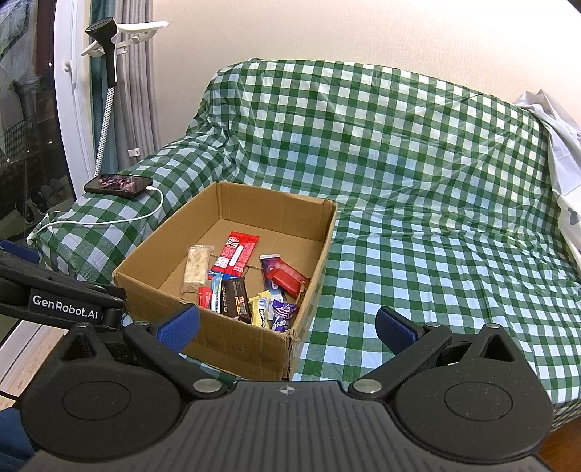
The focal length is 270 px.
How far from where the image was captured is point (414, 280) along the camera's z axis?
0.535m

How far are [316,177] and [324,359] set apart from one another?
1.835 ft

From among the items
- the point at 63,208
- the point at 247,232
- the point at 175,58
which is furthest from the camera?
the point at 63,208

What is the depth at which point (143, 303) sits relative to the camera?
1.110ft

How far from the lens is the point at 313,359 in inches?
15.18

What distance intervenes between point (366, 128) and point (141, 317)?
0.734 meters

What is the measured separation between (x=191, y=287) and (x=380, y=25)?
945 mm

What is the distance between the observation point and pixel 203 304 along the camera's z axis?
405mm

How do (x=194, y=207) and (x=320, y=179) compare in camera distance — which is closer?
(x=194, y=207)

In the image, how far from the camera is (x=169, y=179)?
567mm

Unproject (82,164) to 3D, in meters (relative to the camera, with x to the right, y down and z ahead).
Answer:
(-0.912, -0.349, 0.915)

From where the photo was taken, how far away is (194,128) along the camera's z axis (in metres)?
0.901

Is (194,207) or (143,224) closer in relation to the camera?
(143,224)

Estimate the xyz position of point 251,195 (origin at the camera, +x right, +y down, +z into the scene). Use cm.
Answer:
(-7.8, -10.4, 58.2)

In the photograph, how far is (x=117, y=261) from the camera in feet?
1.321

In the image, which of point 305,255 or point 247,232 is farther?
point 247,232

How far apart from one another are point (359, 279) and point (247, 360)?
0.299 m

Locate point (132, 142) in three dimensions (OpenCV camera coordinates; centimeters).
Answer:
(-57.0, -36.9, 83.4)

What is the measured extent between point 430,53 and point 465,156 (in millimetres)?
377

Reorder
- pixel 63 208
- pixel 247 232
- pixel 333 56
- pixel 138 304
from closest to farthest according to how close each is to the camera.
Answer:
pixel 138 304 → pixel 247 232 → pixel 333 56 → pixel 63 208

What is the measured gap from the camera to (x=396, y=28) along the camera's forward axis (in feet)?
2.093

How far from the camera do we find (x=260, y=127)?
0.785m

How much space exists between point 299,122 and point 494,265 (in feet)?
2.261
